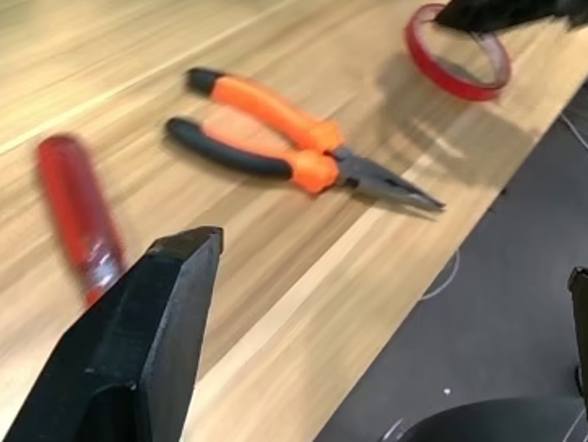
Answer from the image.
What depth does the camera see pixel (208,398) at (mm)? Looks like 287 mm.
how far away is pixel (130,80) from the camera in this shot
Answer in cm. Looks like 37.8 cm.
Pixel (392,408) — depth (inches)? Roughly 39.6 in.
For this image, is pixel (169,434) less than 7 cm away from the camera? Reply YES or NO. NO
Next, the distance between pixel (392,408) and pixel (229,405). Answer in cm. About 77.4 cm, straight-line.
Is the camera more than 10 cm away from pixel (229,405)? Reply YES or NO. YES
